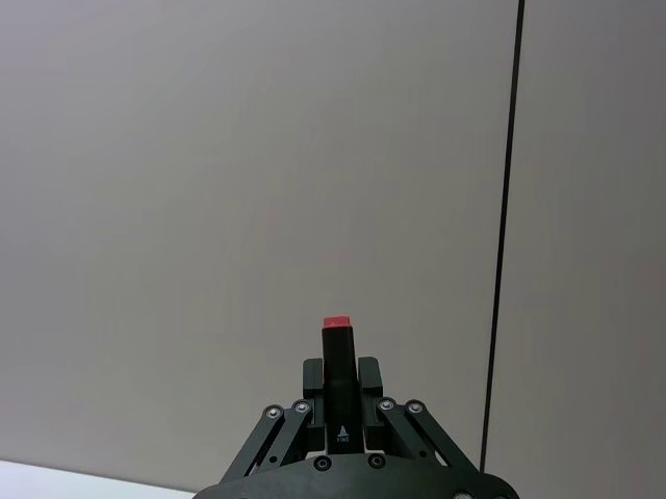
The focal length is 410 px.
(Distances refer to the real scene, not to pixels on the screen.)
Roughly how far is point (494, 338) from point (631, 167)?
161 millimetres

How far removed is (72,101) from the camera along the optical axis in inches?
14.66

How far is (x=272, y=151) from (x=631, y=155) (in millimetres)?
269

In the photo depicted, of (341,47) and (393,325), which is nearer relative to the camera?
(341,47)

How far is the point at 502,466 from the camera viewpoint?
1.183 ft

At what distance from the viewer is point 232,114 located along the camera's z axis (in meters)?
0.34

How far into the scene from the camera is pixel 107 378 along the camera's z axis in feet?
1.42

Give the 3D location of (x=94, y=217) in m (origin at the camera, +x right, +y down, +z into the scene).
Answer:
(-0.228, -0.031, 0.395)

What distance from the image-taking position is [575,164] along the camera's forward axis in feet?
0.97

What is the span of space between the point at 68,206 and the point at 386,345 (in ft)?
1.09

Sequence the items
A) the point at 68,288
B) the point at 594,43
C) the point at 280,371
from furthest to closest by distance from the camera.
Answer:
the point at 68,288
the point at 280,371
the point at 594,43

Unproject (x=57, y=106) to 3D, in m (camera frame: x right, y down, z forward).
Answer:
(-0.252, -0.133, 0.376)

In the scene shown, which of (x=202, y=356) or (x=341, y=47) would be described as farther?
(x=202, y=356)

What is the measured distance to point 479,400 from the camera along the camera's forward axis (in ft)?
1.16

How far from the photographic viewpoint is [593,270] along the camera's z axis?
0.31 metres

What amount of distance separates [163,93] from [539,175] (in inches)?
12.40

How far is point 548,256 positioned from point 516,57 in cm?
15.0

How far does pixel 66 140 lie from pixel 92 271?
5.04 inches

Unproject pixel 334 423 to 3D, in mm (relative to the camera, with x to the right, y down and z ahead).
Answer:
(2, 61, 144)

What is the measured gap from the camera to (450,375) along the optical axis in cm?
35.4

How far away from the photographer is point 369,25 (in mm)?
309

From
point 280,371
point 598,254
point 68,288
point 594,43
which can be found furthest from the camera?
point 68,288

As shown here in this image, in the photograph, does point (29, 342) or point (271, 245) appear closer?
point (271, 245)
